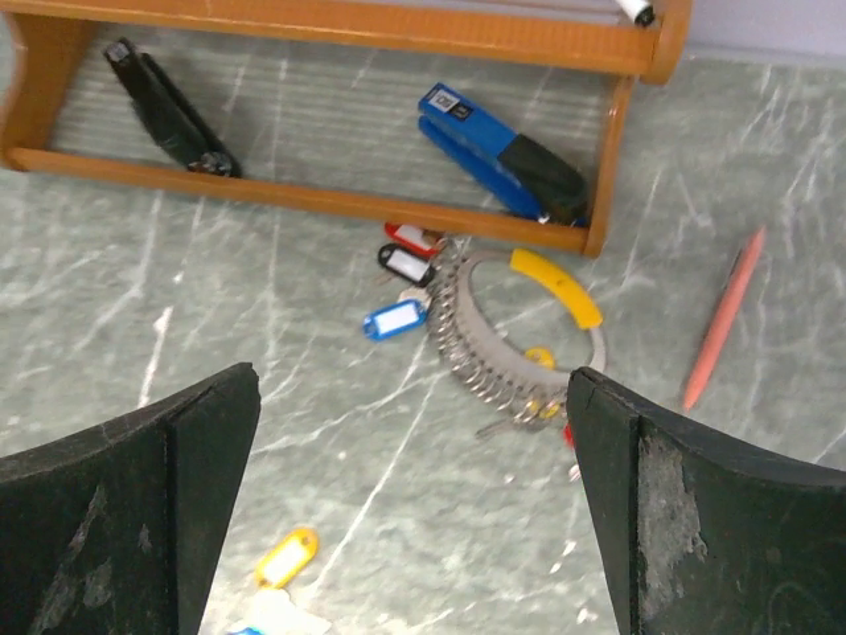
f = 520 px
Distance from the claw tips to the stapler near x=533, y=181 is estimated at 23.2 centimetres.
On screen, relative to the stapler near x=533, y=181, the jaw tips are lower.
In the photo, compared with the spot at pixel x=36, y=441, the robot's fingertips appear higher.
